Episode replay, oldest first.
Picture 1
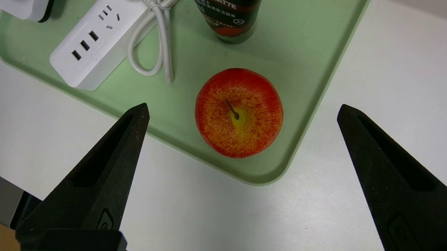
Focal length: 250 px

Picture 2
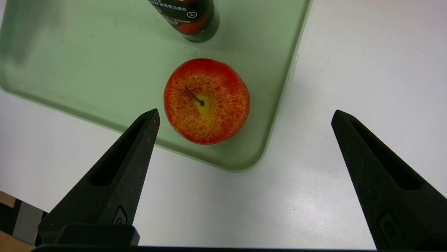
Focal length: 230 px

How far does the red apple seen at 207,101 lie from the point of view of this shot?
Looks like 19.3 cm.
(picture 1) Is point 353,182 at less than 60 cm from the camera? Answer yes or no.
yes
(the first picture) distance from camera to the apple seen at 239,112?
Roughly 20.6 cm from the viewpoint.
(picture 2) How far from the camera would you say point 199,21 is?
Maybe 20.9 cm.
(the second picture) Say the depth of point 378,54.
Roughly 22.4 cm.
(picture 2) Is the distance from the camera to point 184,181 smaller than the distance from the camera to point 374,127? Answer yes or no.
no
